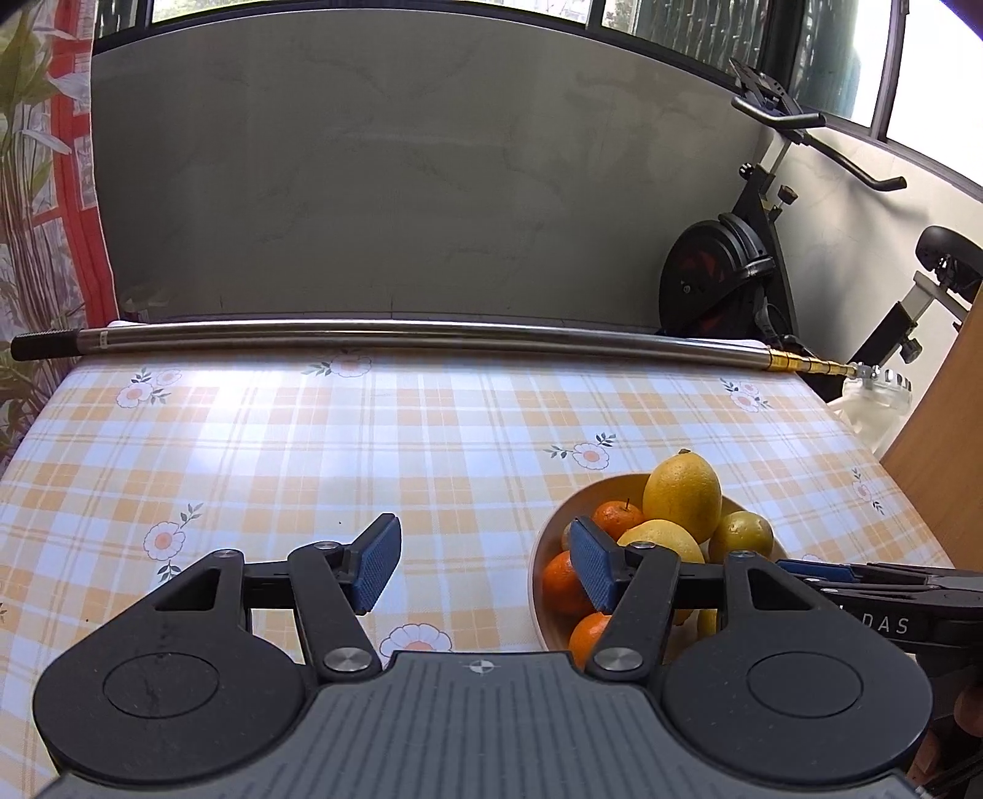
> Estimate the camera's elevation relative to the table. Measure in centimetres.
~24.0 cm
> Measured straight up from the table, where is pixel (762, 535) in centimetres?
~4.7 cm
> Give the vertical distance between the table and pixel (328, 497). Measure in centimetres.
~0.0 cm
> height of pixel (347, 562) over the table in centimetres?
~14.9 cm
